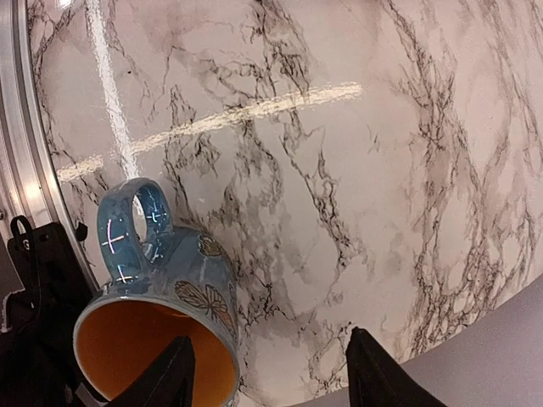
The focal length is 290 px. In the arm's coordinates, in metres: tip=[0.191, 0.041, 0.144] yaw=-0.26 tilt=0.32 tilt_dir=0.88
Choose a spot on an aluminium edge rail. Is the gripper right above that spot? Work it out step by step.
Aluminium edge rail: pixel (21, 128)
Going straight down, the gripper lands at: (243, 237)
Offset right in the picture ≈ -0.195 m
Offset up in the picture ≈ 0.098 m
Picture right, in the arm's axes = (cos(yaw), sin(yaw)) = (cos(-0.26), sin(-0.26)) = (0.966, -0.257)
Picture up, in the arm's axes = (-sin(yaw), cos(yaw)) = (0.257, 0.966)
Move = offset right × picture right + offset up × picture up = -0.195 × (0.966, -0.257) + 0.098 × (0.257, 0.966) = (-0.163, 0.145) m
New position = tip + move = (0.191, 0.041) + (-0.163, 0.145) = (0.028, 0.186) m
Distance to move = √((-0.163)² + 0.145²) = 0.218 m
Lined up (within 0.02 m)? 0.218 ≥ 0.02, so no
